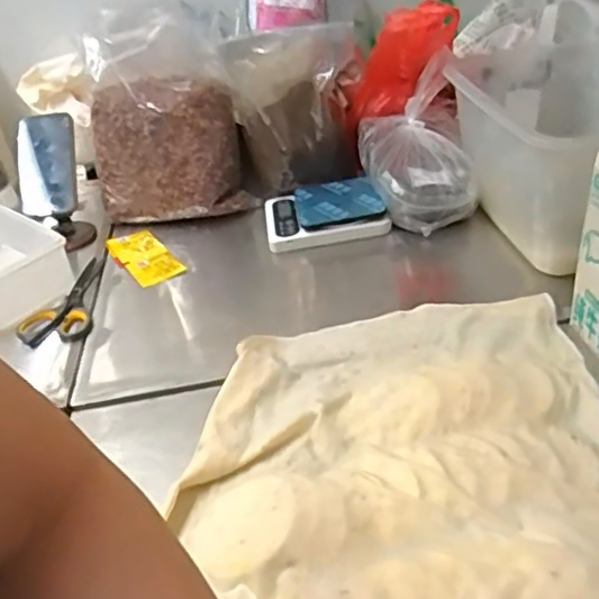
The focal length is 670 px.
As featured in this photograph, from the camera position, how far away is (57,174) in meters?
1.032

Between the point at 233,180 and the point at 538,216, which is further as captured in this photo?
the point at 233,180

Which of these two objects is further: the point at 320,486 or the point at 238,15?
the point at 238,15

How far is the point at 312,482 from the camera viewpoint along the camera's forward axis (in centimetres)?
57.9

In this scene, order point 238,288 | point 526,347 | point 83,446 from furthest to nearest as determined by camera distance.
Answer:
1. point 238,288
2. point 526,347
3. point 83,446

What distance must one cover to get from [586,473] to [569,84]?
0.622 meters

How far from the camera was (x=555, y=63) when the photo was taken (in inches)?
38.35

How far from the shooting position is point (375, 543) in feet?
1.737

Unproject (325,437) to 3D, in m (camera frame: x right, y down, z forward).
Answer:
(0.026, 0.134, 0.654)

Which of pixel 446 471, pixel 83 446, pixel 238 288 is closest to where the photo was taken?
pixel 83 446

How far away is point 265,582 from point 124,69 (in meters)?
0.792

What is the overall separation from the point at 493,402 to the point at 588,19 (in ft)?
2.290

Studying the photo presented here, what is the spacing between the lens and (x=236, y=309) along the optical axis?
3.454ft

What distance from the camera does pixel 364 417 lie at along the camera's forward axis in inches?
25.64

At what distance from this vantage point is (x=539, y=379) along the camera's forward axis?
0.665 metres

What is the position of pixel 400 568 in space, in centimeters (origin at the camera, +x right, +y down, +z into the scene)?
(7.7, 20.2, 50.7)

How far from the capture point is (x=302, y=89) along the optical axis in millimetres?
1012

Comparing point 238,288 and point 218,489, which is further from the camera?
point 238,288

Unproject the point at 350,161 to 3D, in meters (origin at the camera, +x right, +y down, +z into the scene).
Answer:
(0.081, -0.220, 1.047)

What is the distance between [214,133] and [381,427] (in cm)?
56.3

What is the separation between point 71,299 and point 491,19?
0.833m

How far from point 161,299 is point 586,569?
82.0 centimetres

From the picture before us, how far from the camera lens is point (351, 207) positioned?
3.249ft
